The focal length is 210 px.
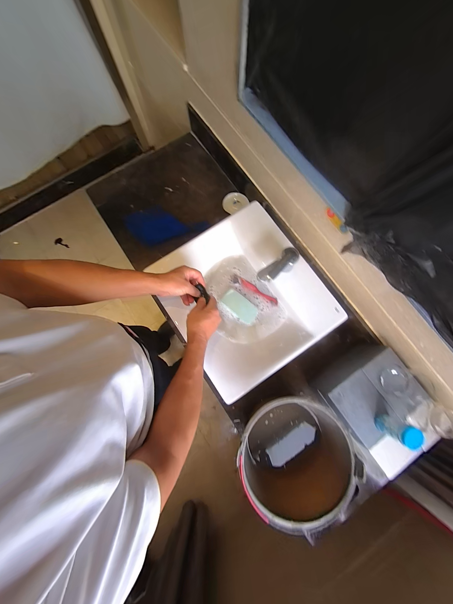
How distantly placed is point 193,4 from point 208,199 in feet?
1.535

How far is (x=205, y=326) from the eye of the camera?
1.608ft

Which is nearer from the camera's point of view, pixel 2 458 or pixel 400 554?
pixel 2 458

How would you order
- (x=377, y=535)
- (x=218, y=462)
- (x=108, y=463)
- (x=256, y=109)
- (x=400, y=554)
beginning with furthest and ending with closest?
(x=218, y=462), (x=377, y=535), (x=400, y=554), (x=256, y=109), (x=108, y=463)

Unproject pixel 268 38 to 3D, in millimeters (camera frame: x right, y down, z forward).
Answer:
(75, -464, 362)

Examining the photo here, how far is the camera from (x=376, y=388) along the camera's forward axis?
557 millimetres

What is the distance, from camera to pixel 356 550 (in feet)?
2.343

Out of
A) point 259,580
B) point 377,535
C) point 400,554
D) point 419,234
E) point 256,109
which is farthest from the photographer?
point 259,580

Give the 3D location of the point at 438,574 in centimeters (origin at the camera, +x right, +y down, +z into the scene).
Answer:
(58.6, 75.2, 56.7)

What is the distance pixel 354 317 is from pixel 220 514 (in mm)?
1247

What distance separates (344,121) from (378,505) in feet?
4.065

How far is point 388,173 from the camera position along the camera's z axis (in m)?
0.328

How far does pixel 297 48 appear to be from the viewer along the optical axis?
1.152ft

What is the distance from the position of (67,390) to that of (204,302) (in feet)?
1.131

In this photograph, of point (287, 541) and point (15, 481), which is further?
point (287, 541)

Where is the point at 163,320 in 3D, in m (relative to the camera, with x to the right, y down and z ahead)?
(-0.417, 0.122, 1.357)

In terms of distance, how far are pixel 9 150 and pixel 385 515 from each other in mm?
2272

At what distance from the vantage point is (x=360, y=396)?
21.93 inches

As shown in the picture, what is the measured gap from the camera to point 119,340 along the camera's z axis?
35.8cm

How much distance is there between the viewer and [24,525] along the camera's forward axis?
145 mm

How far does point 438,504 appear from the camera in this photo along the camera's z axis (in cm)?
56.6

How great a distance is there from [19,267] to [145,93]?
1372 millimetres
